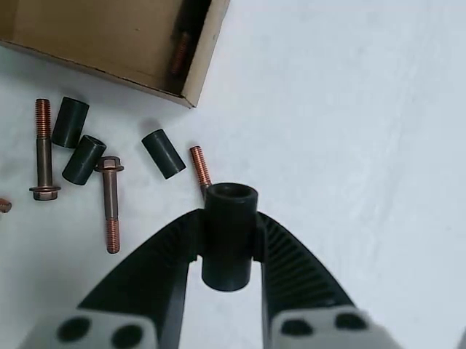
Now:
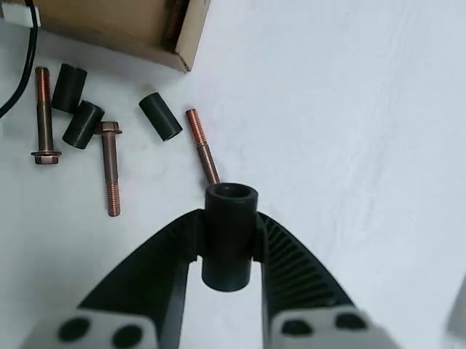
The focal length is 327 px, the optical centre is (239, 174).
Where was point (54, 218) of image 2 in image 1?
[51, 254]
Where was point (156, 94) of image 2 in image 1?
[160, 131]
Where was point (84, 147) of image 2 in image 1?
[83, 184]
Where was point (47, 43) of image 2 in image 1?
[49, 74]
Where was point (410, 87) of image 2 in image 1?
[419, 129]
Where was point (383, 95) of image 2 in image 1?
[392, 136]
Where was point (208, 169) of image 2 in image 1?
hidden
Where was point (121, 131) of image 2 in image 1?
[122, 168]
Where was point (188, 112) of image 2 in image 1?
[192, 149]
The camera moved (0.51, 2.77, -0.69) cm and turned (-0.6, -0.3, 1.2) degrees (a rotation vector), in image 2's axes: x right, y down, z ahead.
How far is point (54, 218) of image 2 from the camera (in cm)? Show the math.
In image 1: (51, 254)
Lens distortion: small
Corrected for the turn = (51, 254) rotated by (0.6, 0.3, -1.2) degrees = (55, 254)
Shift in y = 254 - 218 = 36 px
Pixels from centre = 254 - 174 = 80 px
Depth = (focal length * move down - pixels from centre * move ahead) / shift = (327 * 2.77 - 80 * (-0.69)) / 36 = (905.79 - (-55.2)) / 36 = 960.99 / 36 = 26.7 cm
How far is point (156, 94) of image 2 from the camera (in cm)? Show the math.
In image 1: (160, 131)
Lens distortion: small
Corrected for the turn = (160, 131) rotated by (0.6, 0.3, -1.2) degrees = (161, 129)
Shift in y = 129 - 94 = 35 px
Pixels from centre = 129 - 174 = -45 px
Depth = (focal length * move down - pixels from centre * move ahead) / shift = (327 * 2.77 - (-45) * (-0.69)) / 35 = (905.79 - 31.05) / 35 = 874.74 / 35 = 25.0 cm
